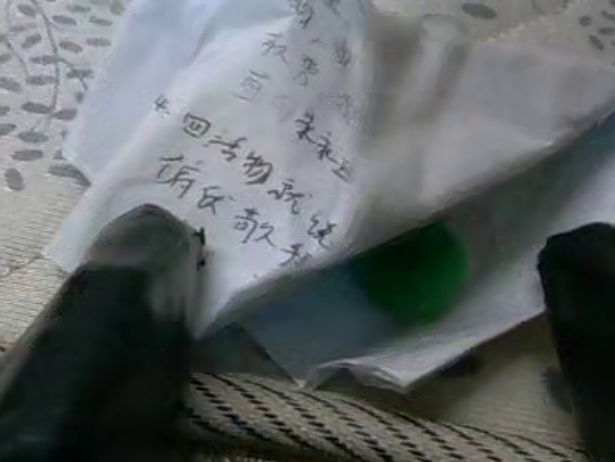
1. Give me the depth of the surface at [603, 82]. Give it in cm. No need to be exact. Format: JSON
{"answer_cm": 13}
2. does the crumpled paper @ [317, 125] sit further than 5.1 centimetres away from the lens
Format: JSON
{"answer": true}
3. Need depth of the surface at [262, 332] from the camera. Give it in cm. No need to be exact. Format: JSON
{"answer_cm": 10}
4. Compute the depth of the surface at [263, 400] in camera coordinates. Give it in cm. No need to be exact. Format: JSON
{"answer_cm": 9}
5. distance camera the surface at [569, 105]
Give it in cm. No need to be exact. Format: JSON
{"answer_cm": 11}
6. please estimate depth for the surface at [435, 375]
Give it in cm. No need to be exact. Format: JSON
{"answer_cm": 10}
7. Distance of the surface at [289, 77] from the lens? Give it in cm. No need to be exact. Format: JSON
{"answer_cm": 10}
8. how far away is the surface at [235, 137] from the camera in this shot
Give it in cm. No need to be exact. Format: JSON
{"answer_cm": 10}
